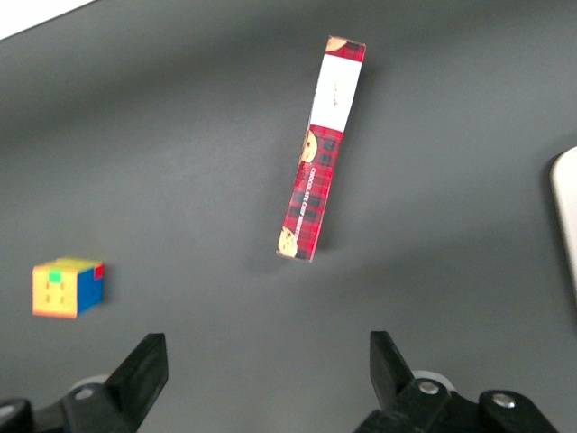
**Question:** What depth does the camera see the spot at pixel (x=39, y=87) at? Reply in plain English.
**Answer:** The z-distance from the camera to the spot at pixel (x=39, y=87) is 462 mm.

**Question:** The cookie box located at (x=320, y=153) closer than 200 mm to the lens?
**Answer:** No.

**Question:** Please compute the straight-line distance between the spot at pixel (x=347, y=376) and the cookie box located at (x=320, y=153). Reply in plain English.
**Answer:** The spot at pixel (x=347, y=376) and the cookie box located at (x=320, y=153) are 309 mm apart.

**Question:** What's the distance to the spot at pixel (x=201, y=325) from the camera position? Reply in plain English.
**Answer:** The distance between the camera and the spot at pixel (x=201, y=325) comes out to 478 mm.

